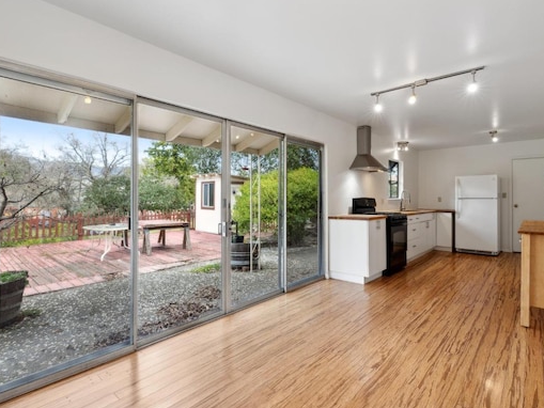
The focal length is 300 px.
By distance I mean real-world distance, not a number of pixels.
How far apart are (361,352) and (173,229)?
6.49ft

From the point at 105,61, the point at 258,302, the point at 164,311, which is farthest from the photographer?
the point at 258,302

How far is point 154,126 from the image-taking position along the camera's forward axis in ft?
9.04

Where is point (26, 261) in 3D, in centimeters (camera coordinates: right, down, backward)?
(-161, 38, -214)

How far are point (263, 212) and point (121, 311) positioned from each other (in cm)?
181

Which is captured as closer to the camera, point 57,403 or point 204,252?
point 57,403

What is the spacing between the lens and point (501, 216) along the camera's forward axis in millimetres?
6384

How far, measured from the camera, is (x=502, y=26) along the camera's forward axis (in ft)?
6.79

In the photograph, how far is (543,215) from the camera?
598cm

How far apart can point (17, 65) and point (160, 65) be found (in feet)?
3.15

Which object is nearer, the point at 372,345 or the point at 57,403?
the point at 57,403

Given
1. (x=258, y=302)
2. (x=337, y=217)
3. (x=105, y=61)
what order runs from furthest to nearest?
(x=337, y=217)
(x=258, y=302)
(x=105, y=61)

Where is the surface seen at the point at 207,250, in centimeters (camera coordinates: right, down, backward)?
(-65, 48, -319)

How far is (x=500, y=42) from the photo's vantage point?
229 cm

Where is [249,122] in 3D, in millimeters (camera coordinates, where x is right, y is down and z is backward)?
(-239, -916, -3383)

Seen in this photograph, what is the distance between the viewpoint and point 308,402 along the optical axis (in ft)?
5.95

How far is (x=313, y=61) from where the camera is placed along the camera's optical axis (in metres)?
2.78

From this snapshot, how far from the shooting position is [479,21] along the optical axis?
2.03 metres

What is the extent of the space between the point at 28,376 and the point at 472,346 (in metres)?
3.23

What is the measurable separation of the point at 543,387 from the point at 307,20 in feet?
9.57

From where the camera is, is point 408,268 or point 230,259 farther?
point 408,268

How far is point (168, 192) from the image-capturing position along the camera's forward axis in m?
2.89

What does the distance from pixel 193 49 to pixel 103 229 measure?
166 centimetres
